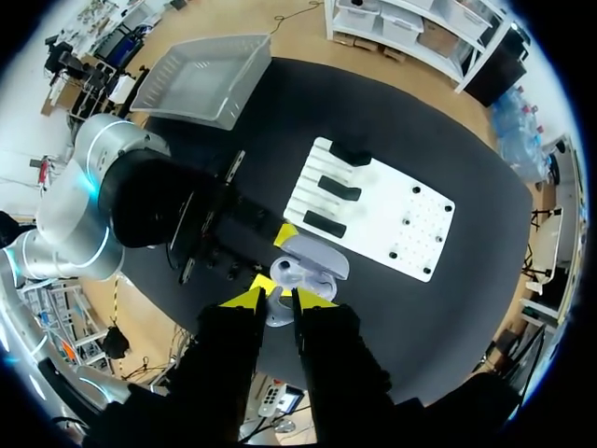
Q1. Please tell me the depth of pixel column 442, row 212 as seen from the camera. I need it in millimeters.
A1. Looks like 277 millimeters.

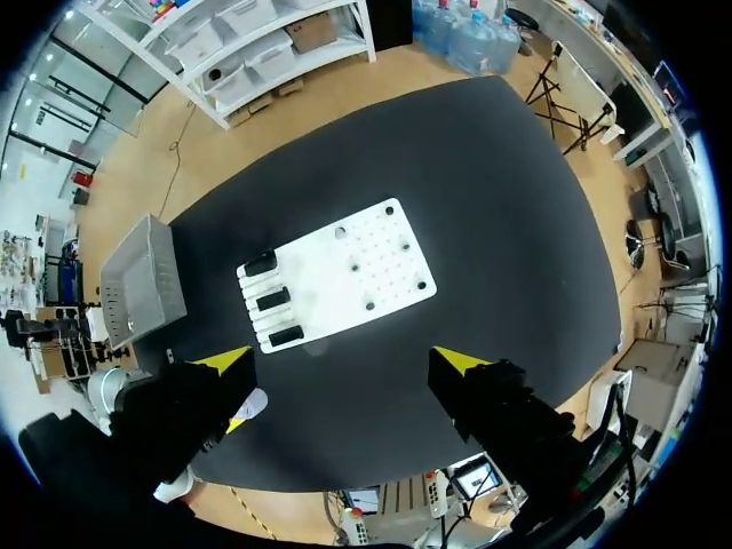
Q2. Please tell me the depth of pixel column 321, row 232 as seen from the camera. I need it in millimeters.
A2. Looks like 373 millimeters.

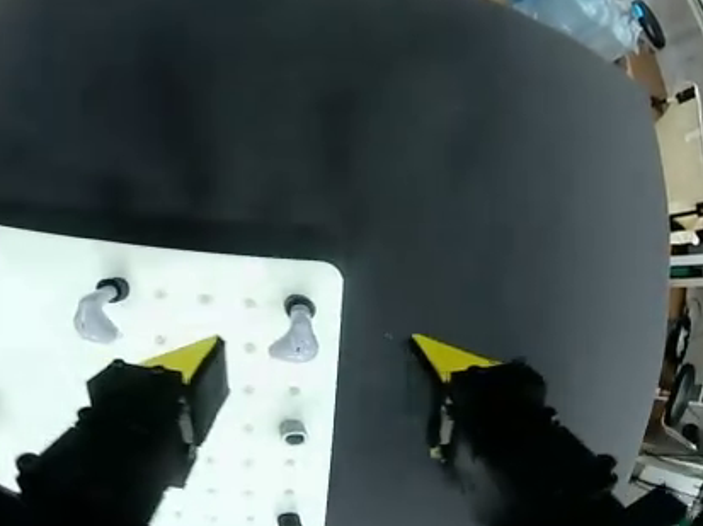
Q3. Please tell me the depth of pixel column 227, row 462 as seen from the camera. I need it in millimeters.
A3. Looks like 141 millimeters.

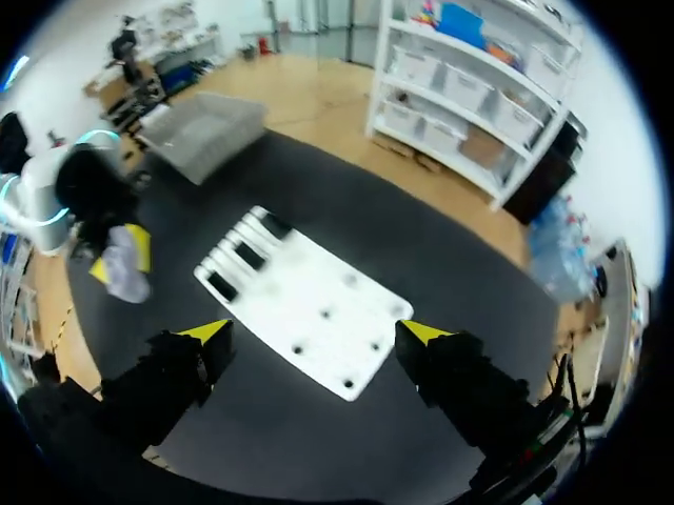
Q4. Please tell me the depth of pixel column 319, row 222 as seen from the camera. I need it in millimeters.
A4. Looks like 359 millimeters.

